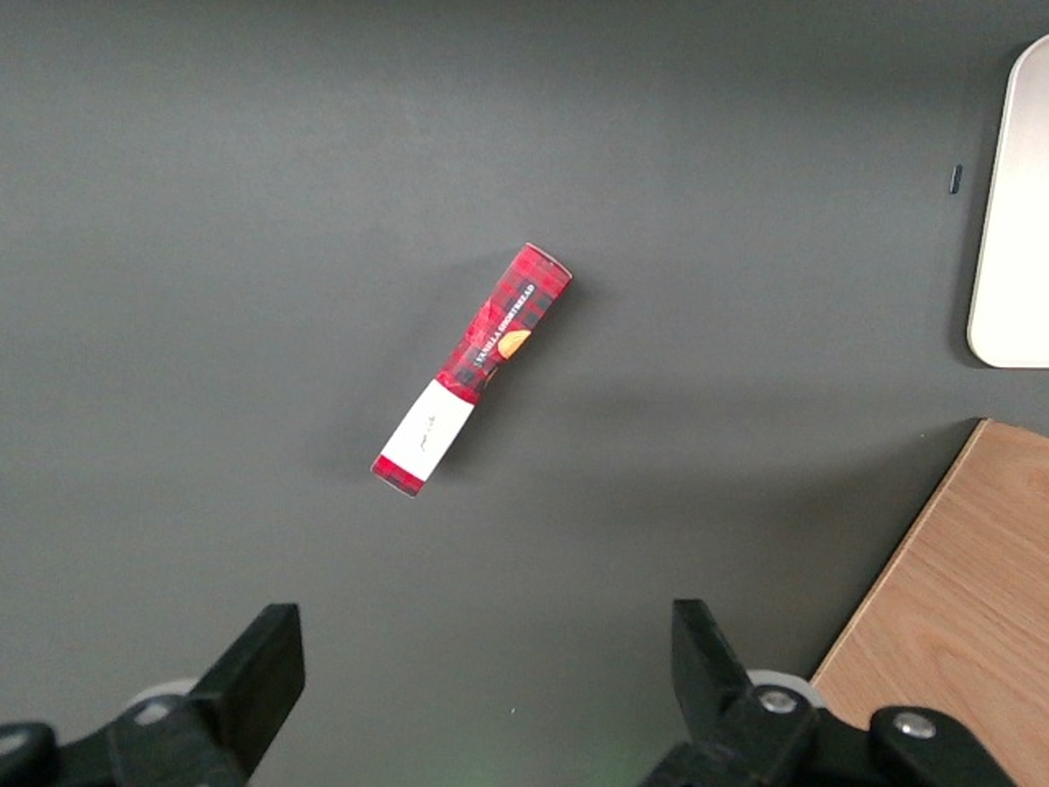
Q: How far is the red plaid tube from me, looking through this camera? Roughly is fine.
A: Looks like 46 cm.
